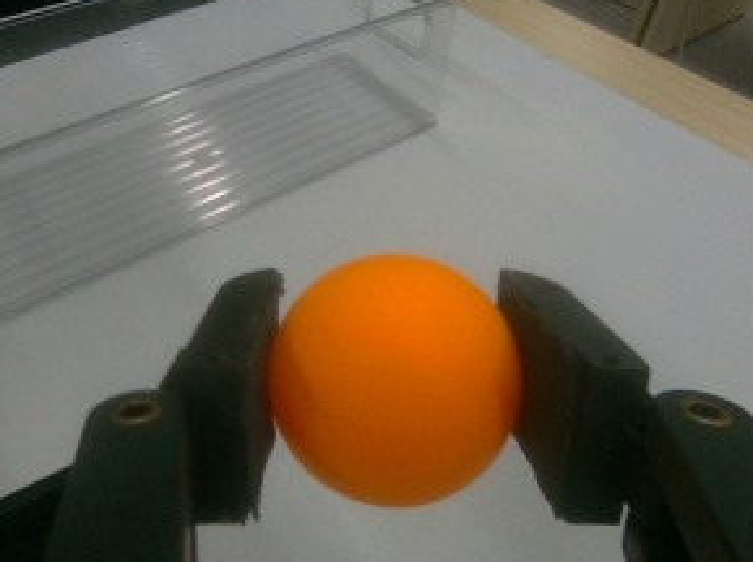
1. How wide is the orange ball, for grasping purposes?
0.036 meters.
2. Need depth of the orange ball from the camera.
0.075 meters.
